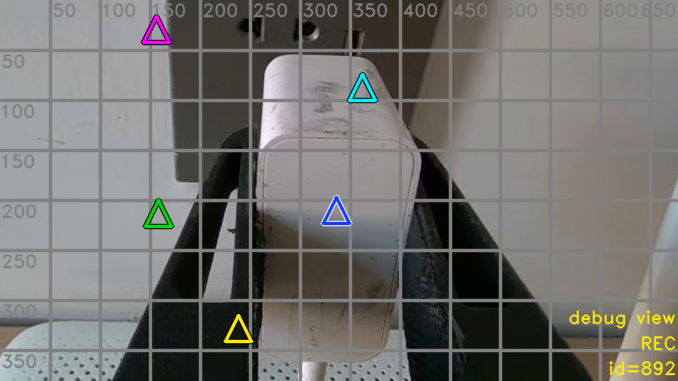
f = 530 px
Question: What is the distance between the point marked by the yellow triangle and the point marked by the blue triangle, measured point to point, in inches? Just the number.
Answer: 1.2

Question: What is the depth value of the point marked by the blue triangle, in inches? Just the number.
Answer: 3.8

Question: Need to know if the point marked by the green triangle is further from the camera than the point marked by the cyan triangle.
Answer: Yes

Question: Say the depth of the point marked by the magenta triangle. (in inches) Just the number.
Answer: 6.8

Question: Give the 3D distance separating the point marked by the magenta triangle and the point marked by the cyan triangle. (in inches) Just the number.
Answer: 3.9

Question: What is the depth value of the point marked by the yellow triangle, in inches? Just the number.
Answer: 2.9

